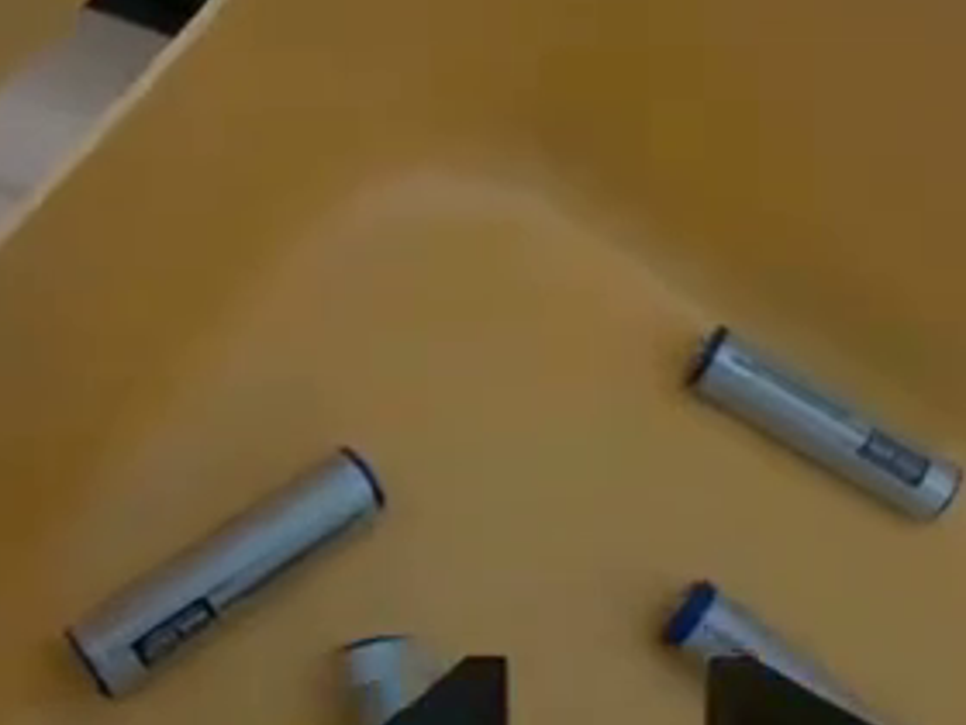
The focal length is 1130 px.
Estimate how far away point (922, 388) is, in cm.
16.7
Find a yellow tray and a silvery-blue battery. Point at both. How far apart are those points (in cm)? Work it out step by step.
Yellow tray: at (933, 126), depth ≈ 13.7 cm
Silvery-blue battery: at (156, 616), depth ≈ 14.3 cm
Difference across the image ≈ 11.4 cm
Depth difference = 14.3 − 13.7 = 0.6 cm
Total distance = √(difference across the image² + depth difference²) = √(11.4² + 0.6²) = 11.4 cm
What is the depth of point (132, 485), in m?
0.153
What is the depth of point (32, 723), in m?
0.141
